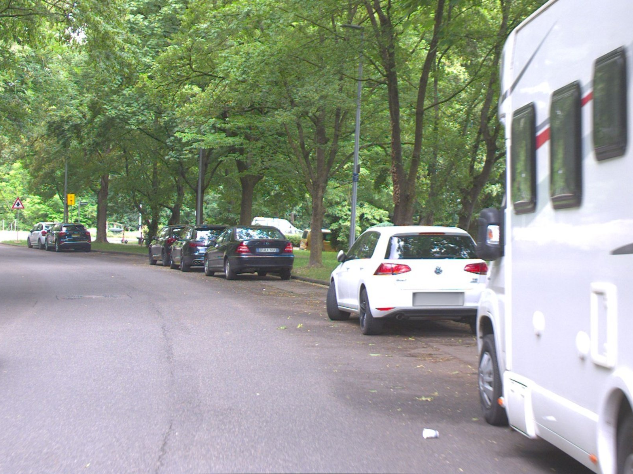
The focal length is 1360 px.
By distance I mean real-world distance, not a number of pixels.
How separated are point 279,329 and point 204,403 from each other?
792 centimetres

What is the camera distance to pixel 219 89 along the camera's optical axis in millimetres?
40816

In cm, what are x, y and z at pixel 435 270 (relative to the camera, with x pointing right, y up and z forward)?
(154, -43, 1762)

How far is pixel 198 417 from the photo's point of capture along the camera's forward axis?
34.1ft

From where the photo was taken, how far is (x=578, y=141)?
23.4 ft

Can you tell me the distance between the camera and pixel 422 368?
14164 millimetres

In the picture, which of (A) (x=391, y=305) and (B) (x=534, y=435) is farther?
(A) (x=391, y=305)

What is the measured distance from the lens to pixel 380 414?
1082 cm

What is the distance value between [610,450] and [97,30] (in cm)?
3089

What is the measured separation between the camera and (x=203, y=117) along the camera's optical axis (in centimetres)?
4054

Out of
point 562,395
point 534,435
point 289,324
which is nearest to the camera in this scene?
point 562,395

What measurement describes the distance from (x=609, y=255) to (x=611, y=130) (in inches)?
23.4

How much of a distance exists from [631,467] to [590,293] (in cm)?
91

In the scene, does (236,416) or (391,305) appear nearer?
(236,416)

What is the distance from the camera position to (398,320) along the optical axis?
18188 mm

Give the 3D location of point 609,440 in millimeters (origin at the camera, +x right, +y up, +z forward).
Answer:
(1364, -943, 6345)

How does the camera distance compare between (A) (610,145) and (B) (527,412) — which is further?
(B) (527,412)

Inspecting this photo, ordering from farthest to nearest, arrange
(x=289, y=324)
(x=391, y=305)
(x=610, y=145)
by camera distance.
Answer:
(x=289, y=324) > (x=391, y=305) > (x=610, y=145)

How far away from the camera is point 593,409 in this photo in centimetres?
682

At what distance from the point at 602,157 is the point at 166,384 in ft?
22.3

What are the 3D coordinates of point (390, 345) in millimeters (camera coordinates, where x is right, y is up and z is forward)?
(909, -1328, 16658)

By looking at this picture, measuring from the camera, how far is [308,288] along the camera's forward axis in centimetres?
3000

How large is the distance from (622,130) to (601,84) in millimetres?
272
